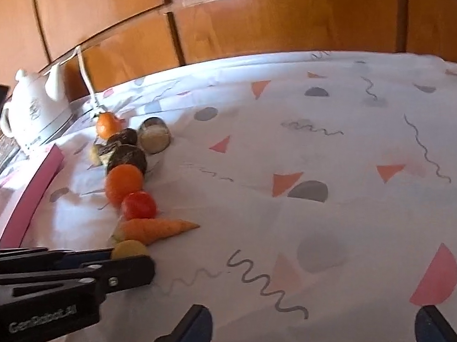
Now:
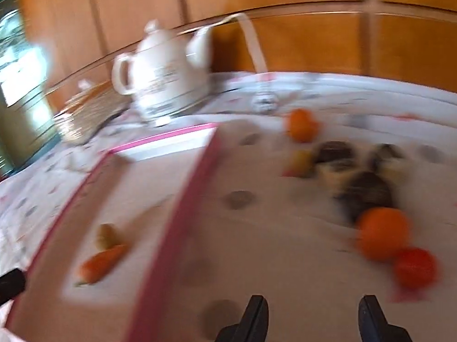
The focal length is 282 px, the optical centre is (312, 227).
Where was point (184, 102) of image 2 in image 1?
[50, 131]
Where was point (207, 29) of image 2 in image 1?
[56, 66]
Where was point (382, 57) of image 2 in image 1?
[191, 45]
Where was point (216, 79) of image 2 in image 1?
[76, 105]
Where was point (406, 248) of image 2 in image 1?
[126, 191]
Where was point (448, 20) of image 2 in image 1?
out of view
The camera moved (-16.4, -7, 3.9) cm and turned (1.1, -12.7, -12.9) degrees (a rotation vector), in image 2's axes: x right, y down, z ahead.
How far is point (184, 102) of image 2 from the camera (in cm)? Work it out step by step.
Same point in image 1: (50, 131)
Lens distortion: too large to triangulate
Estimated depth ≈ 42.5 cm
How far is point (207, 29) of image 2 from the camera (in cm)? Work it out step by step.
Same point in image 1: (56, 66)
Lens distortion: too large to triangulate
Estimated depth ≈ 36.6 cm
